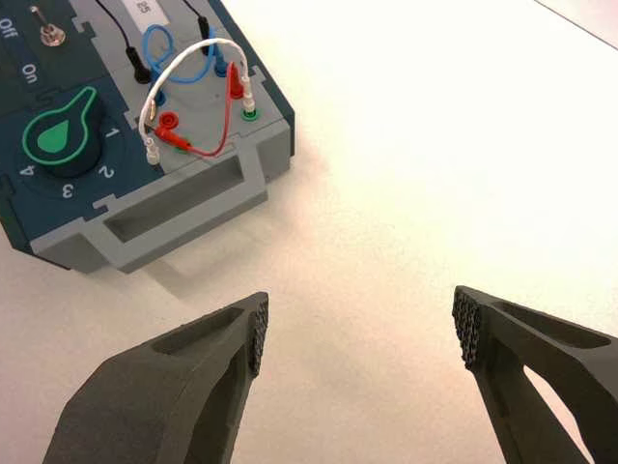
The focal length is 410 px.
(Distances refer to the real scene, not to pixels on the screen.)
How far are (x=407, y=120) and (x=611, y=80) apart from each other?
234 millimetres

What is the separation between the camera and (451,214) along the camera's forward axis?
1.239 feet

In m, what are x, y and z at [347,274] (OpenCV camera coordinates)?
(0.035, 0.037, 0.363)

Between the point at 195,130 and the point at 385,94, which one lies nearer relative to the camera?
the point at 195,130

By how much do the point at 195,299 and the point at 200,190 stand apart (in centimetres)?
9.7

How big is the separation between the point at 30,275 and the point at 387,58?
1.281ft

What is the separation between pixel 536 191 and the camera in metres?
0.38

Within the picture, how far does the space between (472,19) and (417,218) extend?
9.44 inches

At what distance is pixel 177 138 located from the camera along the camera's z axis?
0.30 meters

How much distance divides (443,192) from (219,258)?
0.708ft

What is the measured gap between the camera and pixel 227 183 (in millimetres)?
334

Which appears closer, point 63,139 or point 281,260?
point 63,139

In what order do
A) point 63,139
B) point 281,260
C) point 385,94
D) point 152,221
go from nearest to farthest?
point 63,139 < point 152,221 < point 281,260 < point 385,94

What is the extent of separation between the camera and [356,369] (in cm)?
33.6

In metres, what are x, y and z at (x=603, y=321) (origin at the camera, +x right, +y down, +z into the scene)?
(0.265, 0.081, 0.350)

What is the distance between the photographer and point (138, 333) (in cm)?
35.1

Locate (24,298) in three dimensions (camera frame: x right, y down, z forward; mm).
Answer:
(-238, 56, 357)

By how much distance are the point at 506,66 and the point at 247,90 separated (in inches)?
11.29

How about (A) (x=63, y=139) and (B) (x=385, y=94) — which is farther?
(B) (x=385, y=94)

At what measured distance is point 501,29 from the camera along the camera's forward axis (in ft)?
1.42

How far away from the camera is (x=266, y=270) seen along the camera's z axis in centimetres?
36.4

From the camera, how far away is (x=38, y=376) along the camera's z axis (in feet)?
1.12

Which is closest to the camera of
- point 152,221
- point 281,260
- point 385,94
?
point 152,221
